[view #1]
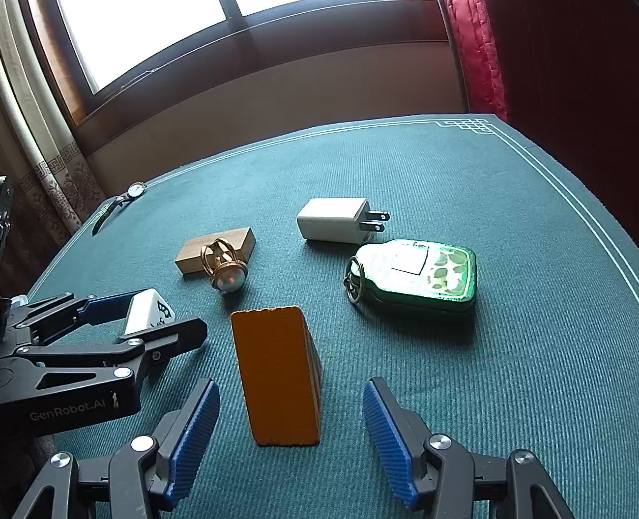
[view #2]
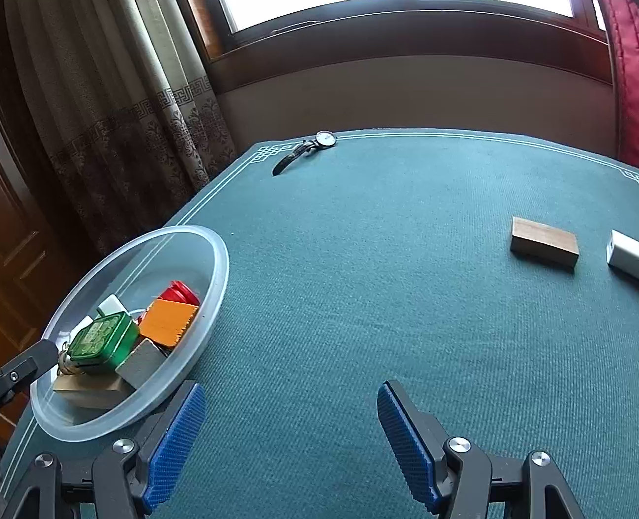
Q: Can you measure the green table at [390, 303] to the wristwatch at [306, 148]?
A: about 29.9 cm
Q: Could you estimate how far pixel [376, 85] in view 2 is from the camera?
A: about 61.6 cm
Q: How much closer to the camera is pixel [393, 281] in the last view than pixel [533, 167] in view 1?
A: 4.0 cm
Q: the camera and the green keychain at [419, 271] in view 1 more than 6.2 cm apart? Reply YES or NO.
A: YES
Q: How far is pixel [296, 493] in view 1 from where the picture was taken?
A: about 9.1 cm
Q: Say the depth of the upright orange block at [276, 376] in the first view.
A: about 10.9 cm
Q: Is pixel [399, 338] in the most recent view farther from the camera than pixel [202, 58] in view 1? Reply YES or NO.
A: NO
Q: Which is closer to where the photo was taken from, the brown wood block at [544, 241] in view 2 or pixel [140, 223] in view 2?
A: the brown wood block at [544, 241] in view 2
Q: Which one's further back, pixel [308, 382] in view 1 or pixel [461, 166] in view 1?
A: pixel [461, 166] in view 1
